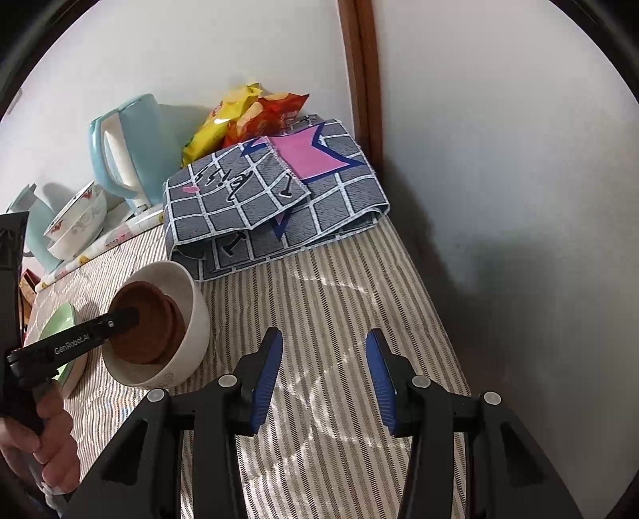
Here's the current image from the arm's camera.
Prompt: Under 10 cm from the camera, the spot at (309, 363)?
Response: No.

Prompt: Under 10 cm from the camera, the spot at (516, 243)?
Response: No.

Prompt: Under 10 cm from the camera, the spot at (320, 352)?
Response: No.

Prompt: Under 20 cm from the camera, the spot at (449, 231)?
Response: No.

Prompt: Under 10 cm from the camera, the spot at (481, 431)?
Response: Yes.

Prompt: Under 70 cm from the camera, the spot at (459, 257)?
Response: Yes.

